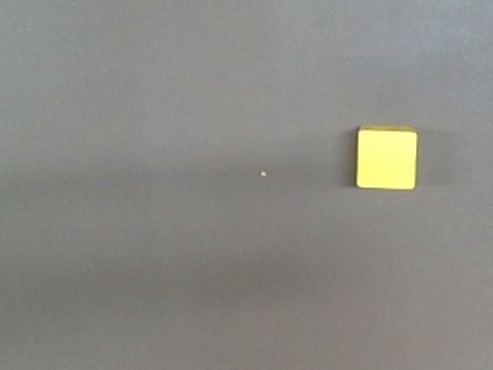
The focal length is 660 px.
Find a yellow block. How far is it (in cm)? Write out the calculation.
Pixel: (386, 149)
Edge pixels: (387, 127), (387, 188)
Apparent size = 188 - 127 = 61 px
Physical size ≈ 5.3 cm
Depth = focal length · physical size / apparent size = 660 · 5.3 / 61 = 57.3 cm
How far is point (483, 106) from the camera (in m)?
0.591
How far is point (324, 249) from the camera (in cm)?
62.8
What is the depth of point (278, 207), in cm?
62.1
